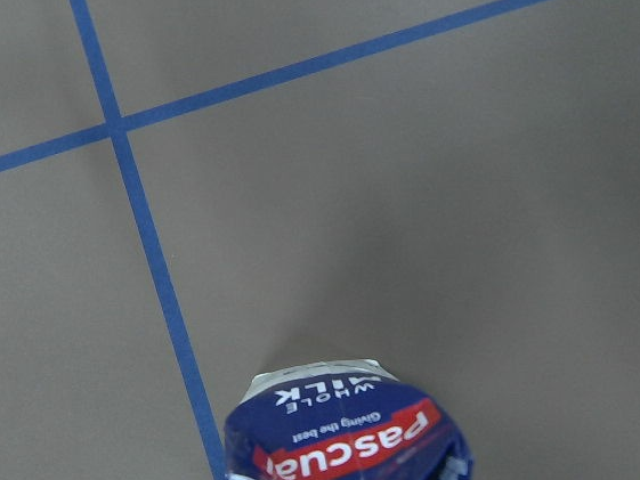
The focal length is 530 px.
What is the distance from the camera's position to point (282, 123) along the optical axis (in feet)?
1.102

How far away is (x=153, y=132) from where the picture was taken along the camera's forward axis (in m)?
0.332

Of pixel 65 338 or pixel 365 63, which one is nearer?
pixel 65 338

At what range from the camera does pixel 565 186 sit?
335 mm

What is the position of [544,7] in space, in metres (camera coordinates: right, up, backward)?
(0.148, 0.154, -0.354)

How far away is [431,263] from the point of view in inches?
12.81

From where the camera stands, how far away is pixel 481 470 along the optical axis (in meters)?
0.308

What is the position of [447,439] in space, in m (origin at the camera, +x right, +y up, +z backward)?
(0.042, -0.066, -0.174)

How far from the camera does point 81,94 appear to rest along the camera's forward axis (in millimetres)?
334

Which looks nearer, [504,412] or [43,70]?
[504,412]

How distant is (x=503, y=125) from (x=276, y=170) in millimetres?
147

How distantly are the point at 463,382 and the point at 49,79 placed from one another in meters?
0.319

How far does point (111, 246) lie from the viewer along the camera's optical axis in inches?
12.61

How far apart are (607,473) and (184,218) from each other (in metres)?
0.294

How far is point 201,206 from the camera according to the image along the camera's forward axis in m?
0.326

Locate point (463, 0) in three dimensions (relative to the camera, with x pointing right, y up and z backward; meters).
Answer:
(0.095, 0.158, -0.353)

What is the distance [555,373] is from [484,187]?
12.0cm

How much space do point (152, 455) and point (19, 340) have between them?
0.105 meters

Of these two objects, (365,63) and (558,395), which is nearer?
(558,395)

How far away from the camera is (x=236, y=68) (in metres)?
0.340

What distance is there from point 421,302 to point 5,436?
257 millimetres
